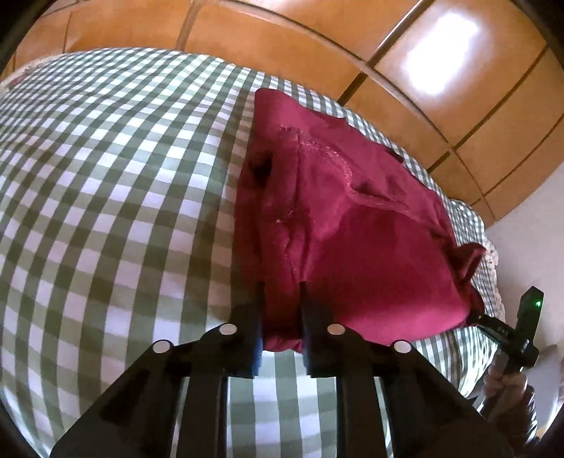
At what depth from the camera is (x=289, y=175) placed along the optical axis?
5.90 inches

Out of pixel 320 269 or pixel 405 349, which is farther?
pixel 320 269

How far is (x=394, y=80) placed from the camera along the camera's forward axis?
35.9cm

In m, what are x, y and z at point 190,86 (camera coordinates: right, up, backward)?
(-0.132, 0.217, -0.236)

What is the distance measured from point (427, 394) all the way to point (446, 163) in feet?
2.532

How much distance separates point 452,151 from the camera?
1.631 feet

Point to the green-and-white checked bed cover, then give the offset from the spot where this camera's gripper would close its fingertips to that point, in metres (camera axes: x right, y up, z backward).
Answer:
(123,176), offset (-0.133, 0.085, -0.011)

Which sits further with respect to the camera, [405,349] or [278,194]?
[278,194]

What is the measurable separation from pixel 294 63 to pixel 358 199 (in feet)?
1.215

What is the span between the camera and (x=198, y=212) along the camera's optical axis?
0.527ft

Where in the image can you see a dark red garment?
(353, 229)

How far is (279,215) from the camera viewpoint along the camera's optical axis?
14.3cm

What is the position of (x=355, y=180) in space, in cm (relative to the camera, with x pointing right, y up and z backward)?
(8.0, 6.2, -22.4)

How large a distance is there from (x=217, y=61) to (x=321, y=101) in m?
0.222

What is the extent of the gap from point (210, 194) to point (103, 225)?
93 millimetres

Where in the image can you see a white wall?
[529, 229]

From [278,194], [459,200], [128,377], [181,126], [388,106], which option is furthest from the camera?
[459,200]

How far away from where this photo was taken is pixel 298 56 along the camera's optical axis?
1.107ft

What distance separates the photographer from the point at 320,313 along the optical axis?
0.301ft

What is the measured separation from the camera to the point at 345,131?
280mm
